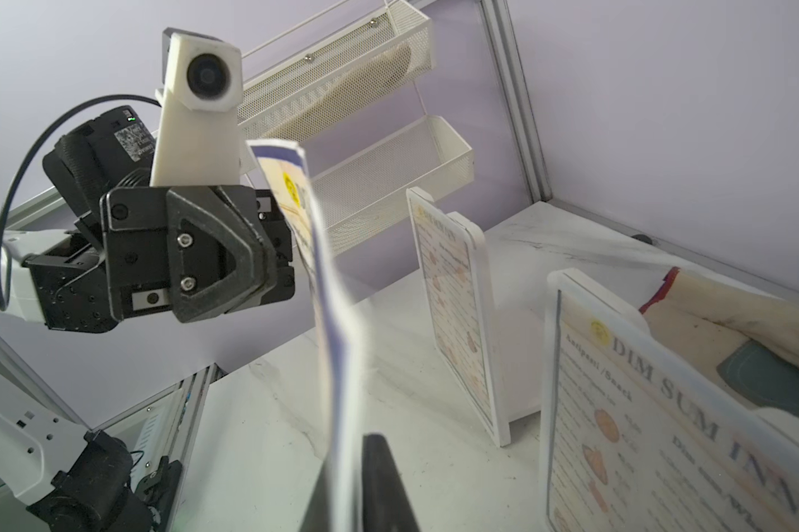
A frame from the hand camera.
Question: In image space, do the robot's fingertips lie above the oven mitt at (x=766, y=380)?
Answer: No.

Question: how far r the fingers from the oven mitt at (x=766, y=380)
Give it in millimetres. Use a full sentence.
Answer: From the end effector fingertips to the oven mitt at (x=766, y=380) it is 405 millimetres.

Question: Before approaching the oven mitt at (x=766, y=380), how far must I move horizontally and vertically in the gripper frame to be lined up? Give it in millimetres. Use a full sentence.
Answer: In the gripper's frame, pointing the fingers straight at the oven mitt at (x=766, y=380) calls for a shift of 339 millimetres to the right and 144 millimetres down.

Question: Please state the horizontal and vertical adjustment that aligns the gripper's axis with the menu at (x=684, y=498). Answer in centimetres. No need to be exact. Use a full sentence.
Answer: To line the gripper up with the menu at (x=684, y=498) in its own frame, it should move 14 centimetres to the right and 7 centimetres down.

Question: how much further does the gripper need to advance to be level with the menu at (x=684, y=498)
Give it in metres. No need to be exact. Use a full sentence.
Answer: The forward offset of the menu at (x=684, y=498) from the gripper's fingertips along the approach axis is 0.03 metres.

